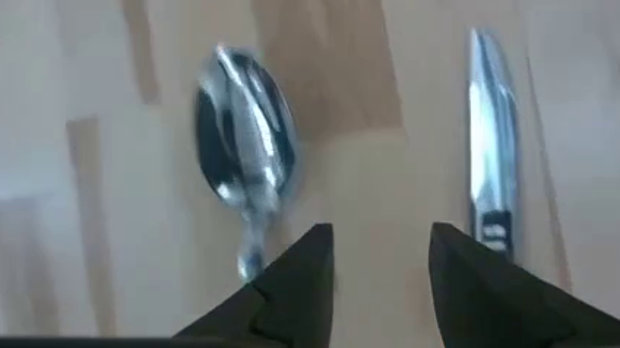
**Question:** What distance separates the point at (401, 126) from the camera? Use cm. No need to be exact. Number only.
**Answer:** 16

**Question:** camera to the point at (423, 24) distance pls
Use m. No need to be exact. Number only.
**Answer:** 0.16

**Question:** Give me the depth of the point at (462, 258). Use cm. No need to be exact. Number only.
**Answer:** 8

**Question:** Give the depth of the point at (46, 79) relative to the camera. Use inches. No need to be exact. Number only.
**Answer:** 8

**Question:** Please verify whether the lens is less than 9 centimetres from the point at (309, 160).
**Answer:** no

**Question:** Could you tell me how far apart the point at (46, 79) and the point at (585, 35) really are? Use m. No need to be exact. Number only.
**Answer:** 0.20

